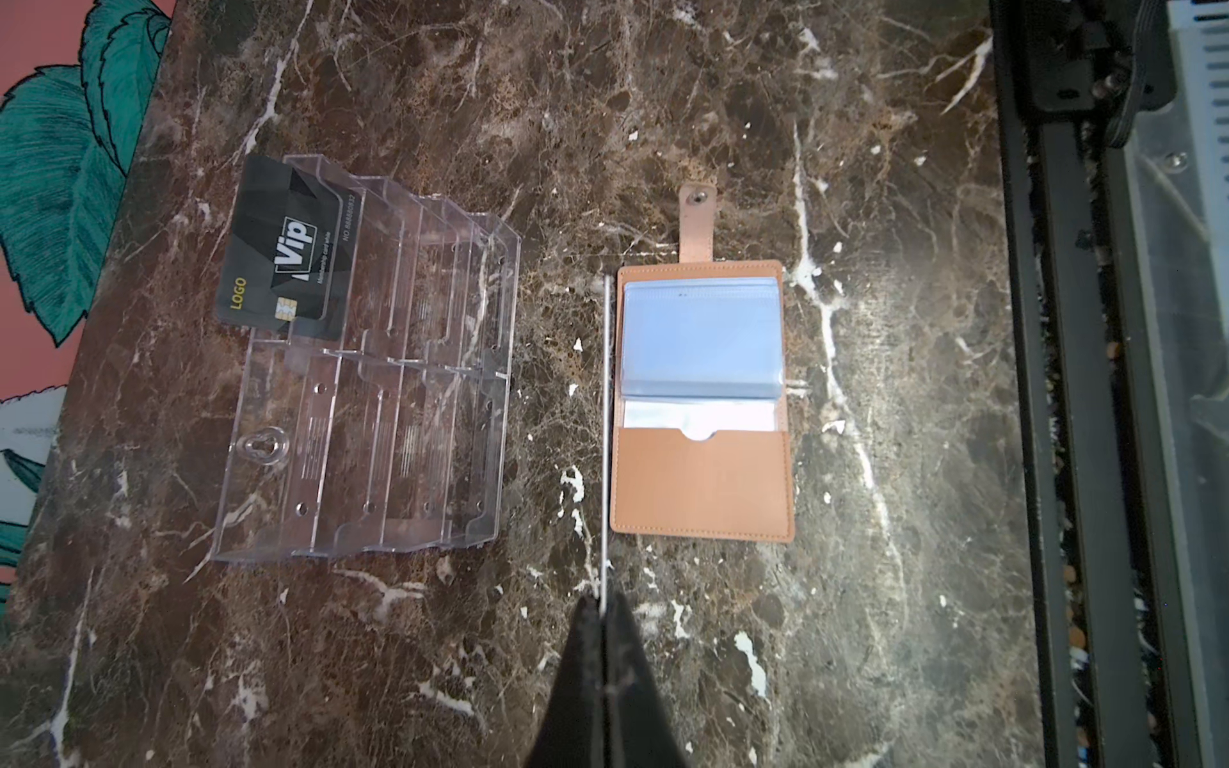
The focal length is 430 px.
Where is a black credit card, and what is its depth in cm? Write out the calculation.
Position in the image: (296, 217)
Edges: (276, 330), (303, 171)
Span in the image = √((303 − 276)² + (330 − 171)²) = 161 px
Real span ≈ 8.6 cm
Distance = focal length × real span ÷ span in the image = 430 × 8.6 ÷ 161 = 23.0 cm
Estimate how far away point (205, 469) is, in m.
0.33
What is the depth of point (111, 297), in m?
0.38
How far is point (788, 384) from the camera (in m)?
0.26
